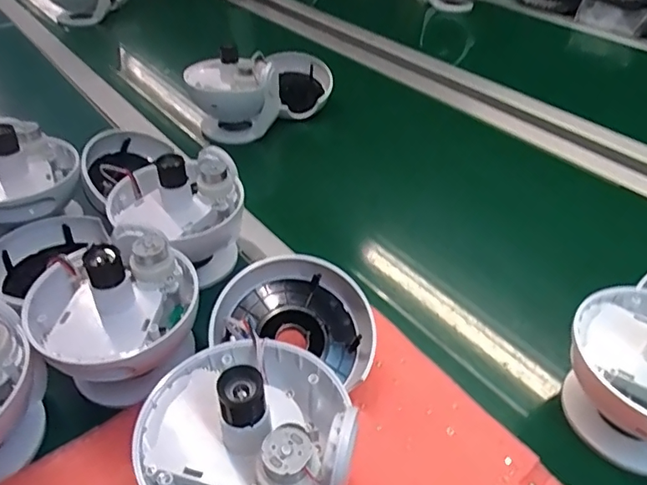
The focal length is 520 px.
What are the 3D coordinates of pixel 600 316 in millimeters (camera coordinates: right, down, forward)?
(204, 55, 381)

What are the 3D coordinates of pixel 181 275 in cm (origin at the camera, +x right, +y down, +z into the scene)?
(-10.9, 2.5, 39.7)

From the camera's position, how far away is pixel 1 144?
1.552 feet

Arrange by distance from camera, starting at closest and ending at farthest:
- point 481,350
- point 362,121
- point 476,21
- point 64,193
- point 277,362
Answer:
point 277,362
point 481,350
point 64,193
point 362,121
point 476,21

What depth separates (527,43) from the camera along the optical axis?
3.887ft

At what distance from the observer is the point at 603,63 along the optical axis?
1.117 m

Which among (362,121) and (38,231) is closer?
(38,231)

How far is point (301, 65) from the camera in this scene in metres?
0.774

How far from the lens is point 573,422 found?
39.9 centimetres

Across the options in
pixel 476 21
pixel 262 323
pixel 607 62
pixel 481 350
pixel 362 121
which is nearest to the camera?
pixel 262 323

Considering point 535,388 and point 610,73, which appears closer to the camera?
point 535,388

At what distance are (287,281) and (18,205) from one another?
10.21 inches

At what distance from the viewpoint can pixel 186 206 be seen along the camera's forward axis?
18.16 inches

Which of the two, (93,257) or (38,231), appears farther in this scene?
(38,231)

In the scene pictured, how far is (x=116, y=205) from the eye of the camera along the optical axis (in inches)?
18.16

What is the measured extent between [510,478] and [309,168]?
483 millimetres

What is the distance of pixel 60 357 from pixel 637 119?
1.196 metres

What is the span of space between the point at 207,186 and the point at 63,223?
0.151 m

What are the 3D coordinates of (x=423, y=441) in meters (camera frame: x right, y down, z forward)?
(0.069, 0.138, 0.359)

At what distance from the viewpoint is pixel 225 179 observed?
1.523ft

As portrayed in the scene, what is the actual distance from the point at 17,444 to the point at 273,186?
43.0cm

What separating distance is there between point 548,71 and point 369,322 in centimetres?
102.9

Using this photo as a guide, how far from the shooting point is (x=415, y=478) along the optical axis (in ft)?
1.108
